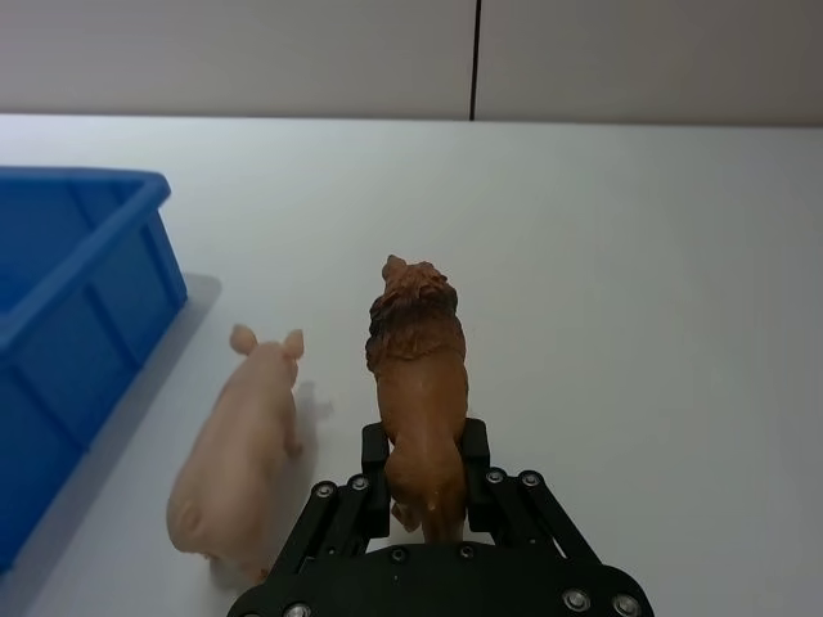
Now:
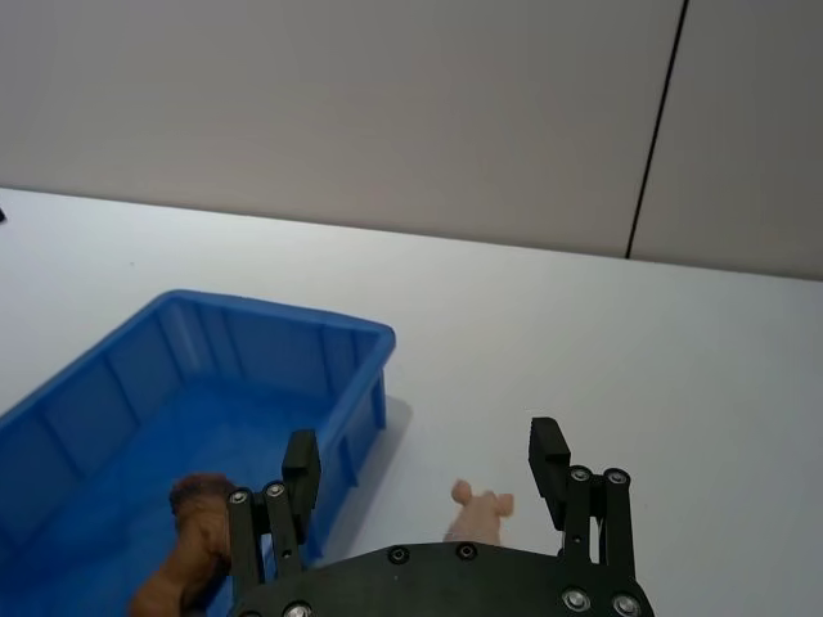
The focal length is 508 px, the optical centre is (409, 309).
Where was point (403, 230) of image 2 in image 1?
[225, 113]
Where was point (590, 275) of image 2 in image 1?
[431, 138]
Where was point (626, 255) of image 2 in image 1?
[470, 117]
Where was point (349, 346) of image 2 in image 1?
[113, 202]
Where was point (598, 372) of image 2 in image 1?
[435, 225]
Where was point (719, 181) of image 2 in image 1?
[552, 20]
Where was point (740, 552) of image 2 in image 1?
[574, 369]
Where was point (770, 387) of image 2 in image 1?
[608, 220]
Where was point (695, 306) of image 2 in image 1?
[537, 156]
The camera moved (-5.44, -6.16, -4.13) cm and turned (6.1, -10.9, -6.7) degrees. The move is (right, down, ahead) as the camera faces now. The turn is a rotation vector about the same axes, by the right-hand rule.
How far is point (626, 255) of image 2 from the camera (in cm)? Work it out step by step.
In image 1: (470, 117)
Lens distortion: small
With the camera's turn undone = (470, 117) rotated by (-6.1, 10.9, 6.7) degrees = (587, 184)
Shift in y = 184 - 255 = -71 px
Pixels from centre = 184 - 309 = -125 px
Depth = (focal length * move down - pixels from centre * move ahead) / shift = (508 * (-6.16) - (-125) * (-4.13)) / (-71) = (-3129.28 - 516.25) / (-71) = -3645.53 / (-71) = 51.3 cm
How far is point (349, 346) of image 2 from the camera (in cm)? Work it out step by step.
In image 1: (113, 202)
Lens distortion: small
With the camera's turn undone = (113, 202) rotated by (-6.1, 10.9, 6.7) degrees = (244, 239)
Shift in y = 239 - 346 = -107 px
Pixels from centre = 239 - 309 = -70 px
Depth = (focal length * move down - pixels from centre * move ahead) / shift = (508 * (-6.16) - (-70) * (-4.13)) / (-107) = (-3129.28 - 289.1) / (-107) = -3418.38 / (-107) = 31.9 cm
